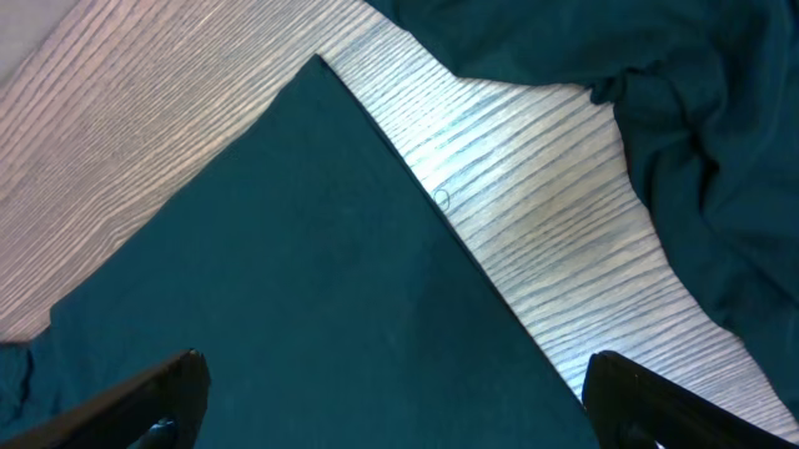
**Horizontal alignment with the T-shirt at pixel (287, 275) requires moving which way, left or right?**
Left

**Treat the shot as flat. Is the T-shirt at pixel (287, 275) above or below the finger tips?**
Above

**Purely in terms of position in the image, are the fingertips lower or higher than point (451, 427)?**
Higher

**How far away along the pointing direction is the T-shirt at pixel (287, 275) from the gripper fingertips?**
194 mm

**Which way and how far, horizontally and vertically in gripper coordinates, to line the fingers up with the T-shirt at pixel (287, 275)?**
Left by 84 mm / down by 94 mm

